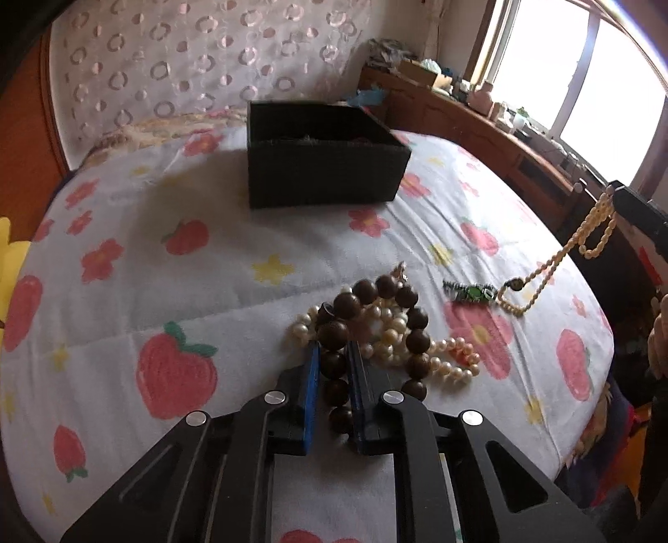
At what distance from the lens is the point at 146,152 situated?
0.761ft

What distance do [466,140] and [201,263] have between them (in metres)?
1.544

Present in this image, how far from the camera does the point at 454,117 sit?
115.5 cm

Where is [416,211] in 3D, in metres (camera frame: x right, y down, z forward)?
(0.079, -0.069, 0.229)

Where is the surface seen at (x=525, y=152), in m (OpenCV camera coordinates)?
(0.951, -0.653, 0.881)

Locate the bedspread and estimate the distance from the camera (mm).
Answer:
[200,250], 158 mm

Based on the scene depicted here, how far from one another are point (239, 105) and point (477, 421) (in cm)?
214.8

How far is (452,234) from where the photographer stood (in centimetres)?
21.9

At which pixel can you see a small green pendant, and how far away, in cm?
[471, 292], 17.5 cm

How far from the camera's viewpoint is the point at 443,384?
13.2 centimetres

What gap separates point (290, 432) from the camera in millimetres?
68

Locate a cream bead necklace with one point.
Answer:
(583,245)

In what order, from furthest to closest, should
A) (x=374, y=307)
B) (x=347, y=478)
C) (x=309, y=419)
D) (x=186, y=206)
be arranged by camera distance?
1. (x=186, y=206)
2. (x=374, y=307)
3. (x=347, y=478)
4. (x=309, y=419)

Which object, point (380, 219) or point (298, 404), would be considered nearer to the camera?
point (298, 404)

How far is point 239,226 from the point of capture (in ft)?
0.582

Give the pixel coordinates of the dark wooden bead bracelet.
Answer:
(371, 329)

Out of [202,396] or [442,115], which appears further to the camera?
[442,115]

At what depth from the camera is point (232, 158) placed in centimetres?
23.4

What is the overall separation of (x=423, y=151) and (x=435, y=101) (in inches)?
54.27

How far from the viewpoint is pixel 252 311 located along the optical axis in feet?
0.460

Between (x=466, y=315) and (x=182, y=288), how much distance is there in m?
0.191
